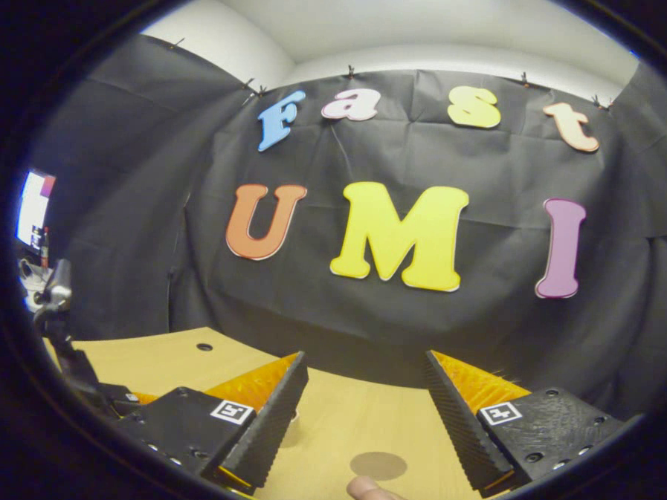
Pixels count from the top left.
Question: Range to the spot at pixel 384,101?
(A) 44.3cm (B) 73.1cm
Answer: B

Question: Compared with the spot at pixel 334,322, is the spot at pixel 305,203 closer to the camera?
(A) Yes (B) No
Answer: B

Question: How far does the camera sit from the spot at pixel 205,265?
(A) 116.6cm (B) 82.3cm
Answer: B

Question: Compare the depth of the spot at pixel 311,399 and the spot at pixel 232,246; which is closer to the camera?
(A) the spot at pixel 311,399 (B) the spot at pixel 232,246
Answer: A

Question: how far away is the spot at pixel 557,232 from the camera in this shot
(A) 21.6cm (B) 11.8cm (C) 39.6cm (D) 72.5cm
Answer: C

